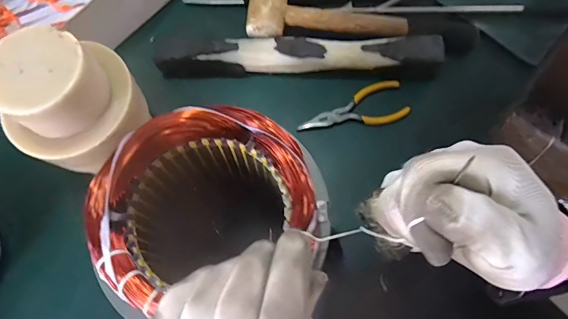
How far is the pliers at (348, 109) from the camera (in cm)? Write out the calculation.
Opposite edges: (297, 130), (410, 108)
Physical span across the view ~ 12.8 cm
Span in the image = sqrt((410 - 297)**2 + (130 - 108)**2) = 115 px
Focal length ~ 390 px
Depth = focal length * physical span / span in the image = 390 * 12.8 / 115 = 43.4 cm
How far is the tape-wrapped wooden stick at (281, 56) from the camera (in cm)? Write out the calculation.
Opposite edges: (153, 58), (444, 54)
Physical span across the view ~ 32.6 cm
Span in the image = sqrt((444 - 153)**2 + (58 - 54)**2) = 291 px
Depth = focal length * physical span / span in the image = 390 * 32.6 / 291 = 43.7 cm
